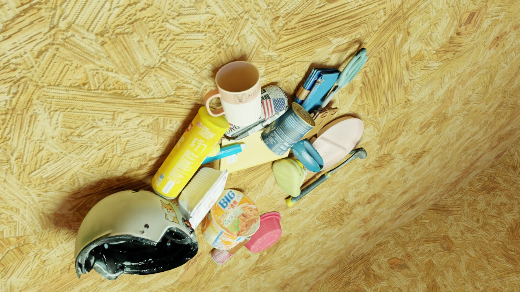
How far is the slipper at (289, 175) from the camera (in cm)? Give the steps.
Edge pixels: (290, 158), (290, 195)
Physical span across the line of sight ≈ 11.3 cm
Span in the image = 195 - 158 = 37 px
Focal length ≈ 370 px
Depth = focal length · physical span / span in the image = 370 · 11.3 / 37 = 113.0 cm
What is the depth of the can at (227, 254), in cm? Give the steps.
Edge pixels: (211, 251), (250, 239)
Physical span across the line of sight ≈ 14.1 cm
Span in the image = √((250 - 211)² + (251 - 239)²) = 41 px
Depth = focal length · physical span / span in the image = 370 · 14.1 / 41 = 127.2 cm
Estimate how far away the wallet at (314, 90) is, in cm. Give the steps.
Edge pixels: (335, 68), (307, 111)
Physical span across the line of sight ≈ 12.4 cm
Span in the image = √((335 - 307)² + (111 - 68)²) = 51 px
Depth = focal length · physical span / span in the image = 370 · 12.4 / 51 = 90.0 cm
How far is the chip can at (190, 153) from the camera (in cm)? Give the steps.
Edge pixels: (220, 116), (164, 197)
Physical span across the line of sight ≈ 21.0 cm
Span in the image = √((220 - 164)² + (197 - 116)²) = 98 px
Depth = focal length · physical span / span in the image = 370 · 21.0 / 98 = 79.3 cm
